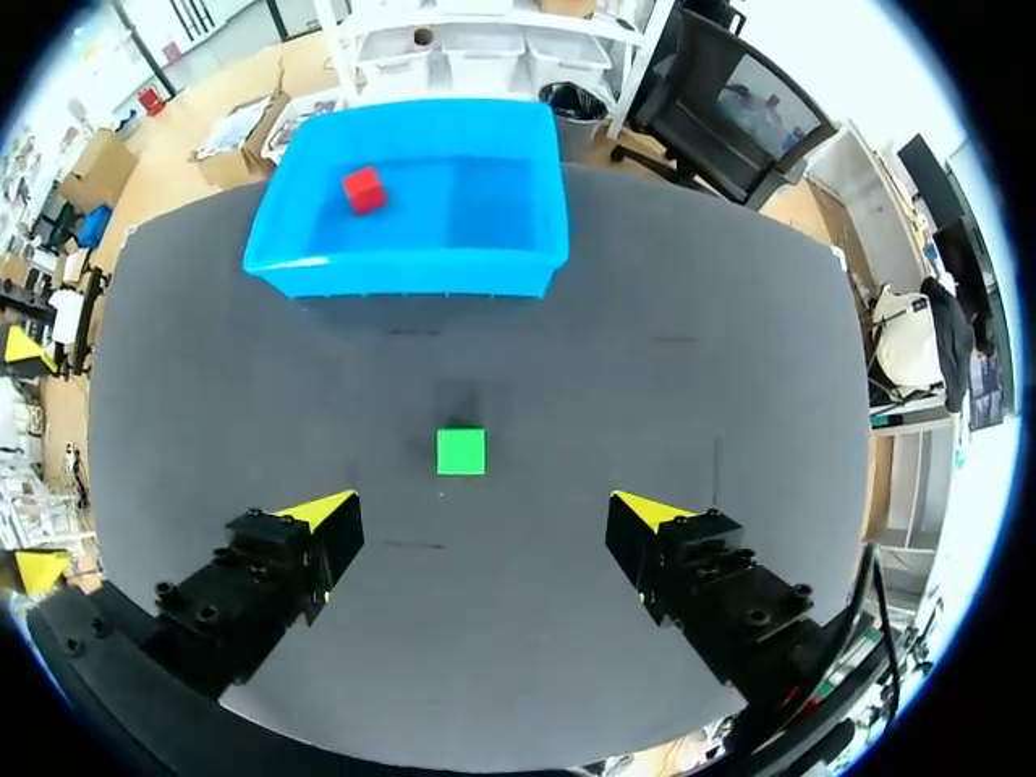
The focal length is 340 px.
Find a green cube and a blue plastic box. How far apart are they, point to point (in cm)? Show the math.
Green cube: at (460, 450), depth ≈ 21.1 cm
Blue plastic box: at (405, 271), depth ≈ 21.0 cm
Difference across the image ≈ 12.1 cm
Depth difference = 21.1 − 21.0 = 0.1 cm
Distance = √(difference across the image² + depth difference²) = √(12.1² + 0.1²) = 12.1 cm
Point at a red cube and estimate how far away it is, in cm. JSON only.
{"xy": [365, 191], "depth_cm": 23.9}
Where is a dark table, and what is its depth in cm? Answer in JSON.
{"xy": [730, 374], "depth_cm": 26.0}
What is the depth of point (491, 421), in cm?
24.4
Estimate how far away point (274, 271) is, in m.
0.19
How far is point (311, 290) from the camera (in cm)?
23.5
